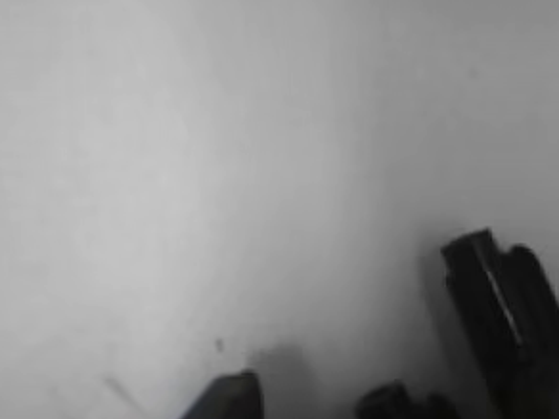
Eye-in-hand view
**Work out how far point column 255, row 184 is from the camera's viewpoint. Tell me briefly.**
Estimated at 132 millimeters.

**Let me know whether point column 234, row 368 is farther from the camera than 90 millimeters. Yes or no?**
Yes.

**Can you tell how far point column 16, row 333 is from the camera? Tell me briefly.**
Its depth is about 134 millimeters.

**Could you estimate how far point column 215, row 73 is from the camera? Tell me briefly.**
Depth: 134 millimeters.

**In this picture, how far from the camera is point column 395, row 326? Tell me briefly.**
Depth: 130 millimeters.

